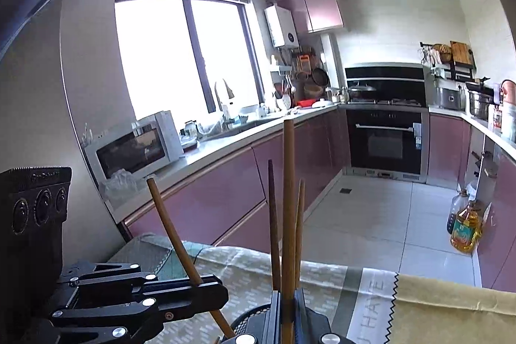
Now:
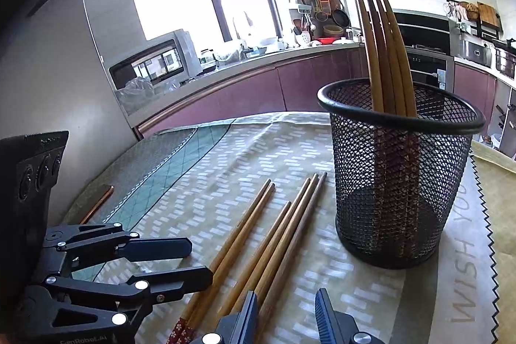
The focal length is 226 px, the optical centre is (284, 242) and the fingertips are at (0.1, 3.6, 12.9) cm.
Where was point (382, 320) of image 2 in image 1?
out of view
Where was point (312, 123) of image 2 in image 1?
[257, 270]
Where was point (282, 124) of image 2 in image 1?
[234, 268]
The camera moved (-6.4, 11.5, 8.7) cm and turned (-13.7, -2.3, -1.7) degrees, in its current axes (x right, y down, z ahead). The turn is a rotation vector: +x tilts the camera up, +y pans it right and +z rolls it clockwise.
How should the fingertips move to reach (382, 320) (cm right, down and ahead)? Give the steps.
Match in image 1: out of view, so can't triangulate
Depth ≈ 11.4 cm
Right of the camera ≈ 5.5 cm
Down from the camera ≈ 4.4 cm
From the fingertips = (right, down, depth) - fingertips = (5.5, 4.4, 11.4) - (0.1, 3.6, 12.9) = (5.4, 0.8, -1.5) cm
Between the fingers? no
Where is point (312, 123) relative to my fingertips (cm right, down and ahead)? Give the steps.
Match in image 1: (257, 270)
Lens distortion: too large to triangulate
Depth ≈ 26.7 cm
Right of the camera ≈ 3.6 cm
Down from the camera ≈ -15.6 cm
From the fingertips = (right, down, depth) - fingertips = (3.6, -15.6, 26.7) - (0.1, 3.6, 12.9) = (3.5, -19.2, 13.8) cm
Between the fingers? no
